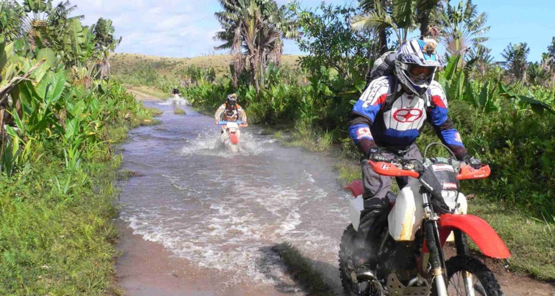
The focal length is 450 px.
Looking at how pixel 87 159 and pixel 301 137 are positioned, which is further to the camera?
pixel 301 137

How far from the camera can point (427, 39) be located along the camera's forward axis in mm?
3156

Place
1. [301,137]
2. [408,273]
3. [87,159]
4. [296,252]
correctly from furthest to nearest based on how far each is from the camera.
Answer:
1. [301,137]
2. [87,159]
3. [296,252]
4. [408,273]

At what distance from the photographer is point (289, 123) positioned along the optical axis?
17.1m

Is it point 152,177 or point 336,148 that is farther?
point 336,148

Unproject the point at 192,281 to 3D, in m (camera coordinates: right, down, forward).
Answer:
(-0.82, 1.30, 4.41)

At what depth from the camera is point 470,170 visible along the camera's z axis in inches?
111

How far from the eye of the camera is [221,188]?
8.10 m

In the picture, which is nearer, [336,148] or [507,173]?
[507,173]

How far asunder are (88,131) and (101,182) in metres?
1.33

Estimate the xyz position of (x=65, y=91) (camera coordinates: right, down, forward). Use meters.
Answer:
(-4.19, -1.12, 8.96)

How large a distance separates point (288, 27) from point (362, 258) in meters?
30.4

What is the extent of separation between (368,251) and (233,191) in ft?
15.5

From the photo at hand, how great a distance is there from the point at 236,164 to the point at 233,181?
5.53 ft

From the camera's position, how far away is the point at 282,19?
29344mm

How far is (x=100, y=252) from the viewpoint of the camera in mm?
4789

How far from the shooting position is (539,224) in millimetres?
5312

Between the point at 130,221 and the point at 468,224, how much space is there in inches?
188

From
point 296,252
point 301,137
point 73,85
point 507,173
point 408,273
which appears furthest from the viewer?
point 301,137

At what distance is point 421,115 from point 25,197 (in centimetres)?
513

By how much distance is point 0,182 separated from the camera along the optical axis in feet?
19.1

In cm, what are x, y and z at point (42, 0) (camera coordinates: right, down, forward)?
(-1302, -820, 2512)

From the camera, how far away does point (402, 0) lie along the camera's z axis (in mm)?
10320
